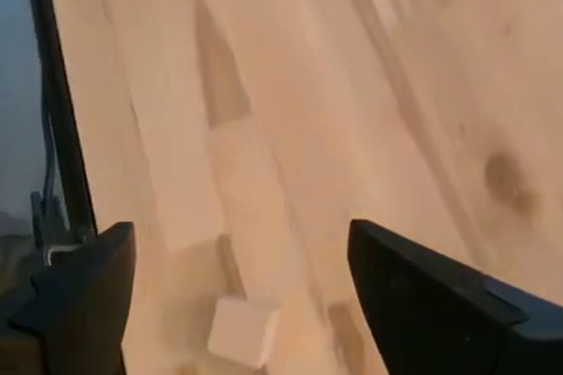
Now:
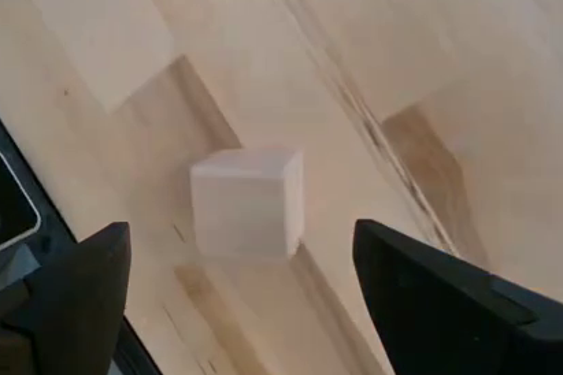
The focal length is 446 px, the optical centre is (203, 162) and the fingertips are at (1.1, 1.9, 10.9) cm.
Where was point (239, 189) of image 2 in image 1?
[241, 320]
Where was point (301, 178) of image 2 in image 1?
[276, 326]
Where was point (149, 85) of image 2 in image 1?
[202, 244]
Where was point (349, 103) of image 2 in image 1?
[313, 292]
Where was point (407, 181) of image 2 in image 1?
[334, 344]
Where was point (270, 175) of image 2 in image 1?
[261, 317]
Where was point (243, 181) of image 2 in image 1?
[245, 316]
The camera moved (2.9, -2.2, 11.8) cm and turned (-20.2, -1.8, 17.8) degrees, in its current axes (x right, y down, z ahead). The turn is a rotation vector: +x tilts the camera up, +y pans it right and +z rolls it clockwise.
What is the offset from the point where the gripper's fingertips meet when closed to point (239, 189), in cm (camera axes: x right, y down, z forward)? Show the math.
In image 1: (241, 320)
Lens distortion: small
Without the rotation = (241, 320) rotated by (20.2, 1.8, -17.8) degrees = (273, 139)
Parallax in y = 139 - 189 = -50 px
Pixels from centre = 139 - 162 = -23 px
Depth = (focal length * move down - pixels from centre * move ahead) / parallax = (446 * (-2.2) - (-23) * 11.8) / (-50) = (-981.2 - (-271.4)) / (-50) = -709.8 / (-50) = 14.2 cm
Right of the camera = (x - centre x) * depth / focal length = (239 - 203) * 14.2 / 446 = 1.1 cm
Down from the camera = (y - centre y) * depth / focal length = (189 - 162) * 14.2 / 446 = 0.9 cm
Offset = (right, down, depth) - fingertips = (1.1, 0.9, 14.2) - (1.1, 1.9, 10.9) = (0.0, -1.0, 3.3) cm
Between the fingers? no
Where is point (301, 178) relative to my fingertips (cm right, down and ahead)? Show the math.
In image 1: (276, 326)
Lens distortion: small
Without the rotation = (276, 326) rotated by (20.2, 1.8, -17.8) degrees = (307, 134)
Parallax in y = 134 - 178 = -44 px
Pixels from centre = 134 - 162 = -28 px
Depth = (focal length * move down - pixels from centre * move ahead) / parallax = (446 * (-2.2) - (-28) * 11.8) / (-44) = (-981.2 - (-330.4)) / (-44) = -650.8 / (-44) = 14.8 cm
Right of the camera = (x - centre x) * depth / focal length = (301 - 203) * 14.8 / 446 = 3.3 cm
Down from the camera = (y - centre y) * depth / focal length = (178 - 162) * 14.8 / 446 = 0.5 cm
Offset = (right, down, depth) - fingertips = (3.3, 0.5, 14.8) - (1.1, 1.9, 10.9) = (2.2, -1.4, 3.9) cm
Between the fingers? no
